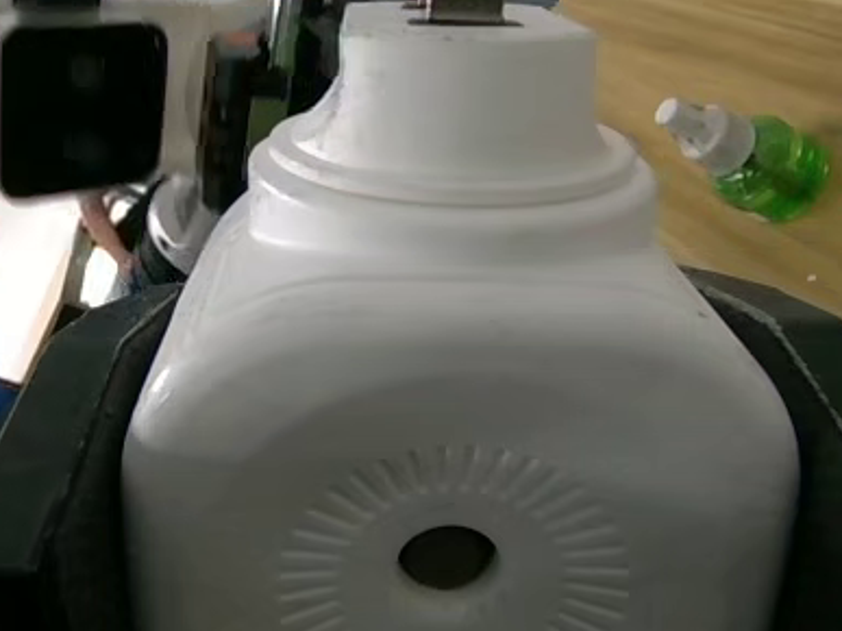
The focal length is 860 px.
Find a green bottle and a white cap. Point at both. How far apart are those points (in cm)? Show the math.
Green bottle: at (769, 170), depth ~ 37.7 cm
White cap: at (714, 138), depth ~ 37.6 cm
Difference across the image ~ 2.9 cm
Depth difference = 37.7 - 37.6 = 0.1 cm
Straight-line distance = sqrt(difference across the image**2 + depth difference**2) = sqrt(2.9**2 + 0.1**2) = 2.9 cm
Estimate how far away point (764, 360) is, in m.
0.076
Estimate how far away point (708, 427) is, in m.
0.066
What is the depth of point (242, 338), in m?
0.065
